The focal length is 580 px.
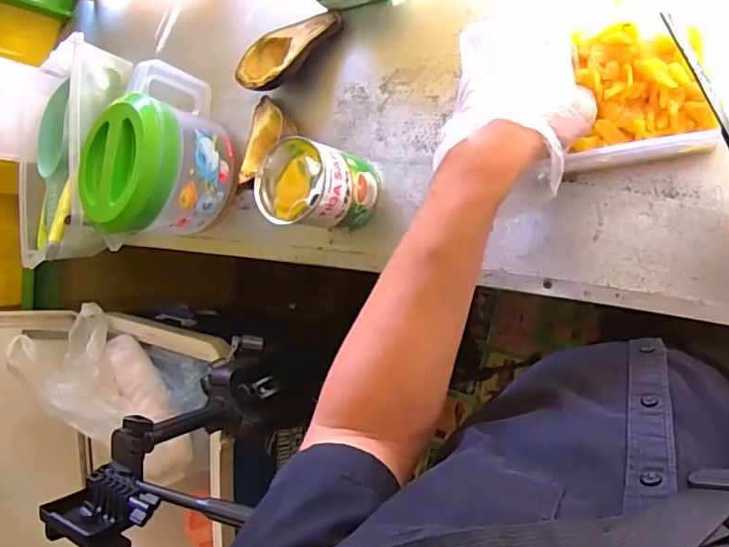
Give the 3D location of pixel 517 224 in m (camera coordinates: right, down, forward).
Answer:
(0.134, -0.044, 0.498)

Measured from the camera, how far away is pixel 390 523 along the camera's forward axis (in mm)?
261

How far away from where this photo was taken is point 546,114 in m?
0.332

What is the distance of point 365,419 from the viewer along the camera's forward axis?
0.366 meters

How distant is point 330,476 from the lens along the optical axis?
33.8cm

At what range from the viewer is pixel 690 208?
1.394 feet

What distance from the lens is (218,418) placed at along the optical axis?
541mm

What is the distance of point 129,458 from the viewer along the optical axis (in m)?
0.424

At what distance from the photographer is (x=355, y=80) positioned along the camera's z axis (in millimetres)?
578

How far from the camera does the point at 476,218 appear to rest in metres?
0.347
